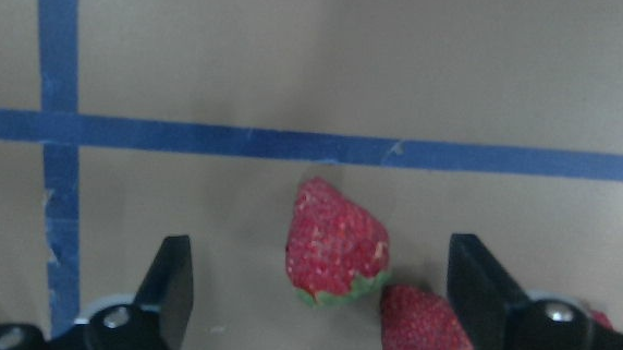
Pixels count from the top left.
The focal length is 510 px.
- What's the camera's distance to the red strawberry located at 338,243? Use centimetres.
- 14.2 centimetres
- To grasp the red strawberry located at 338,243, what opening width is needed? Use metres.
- 0.029 metres
